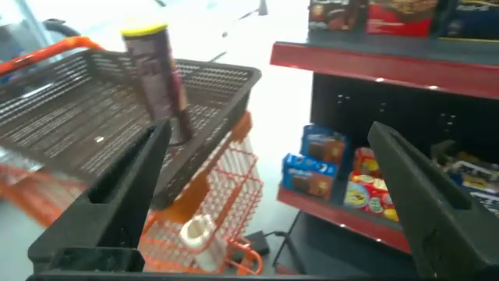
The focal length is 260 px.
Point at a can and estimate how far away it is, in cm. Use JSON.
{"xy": [146, 38], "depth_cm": 29.3}
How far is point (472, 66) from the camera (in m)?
0.335
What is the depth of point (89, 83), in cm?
59.7
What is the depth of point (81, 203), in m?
0.078
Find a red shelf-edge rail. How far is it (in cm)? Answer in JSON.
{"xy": [460, 78], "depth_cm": 34.8}
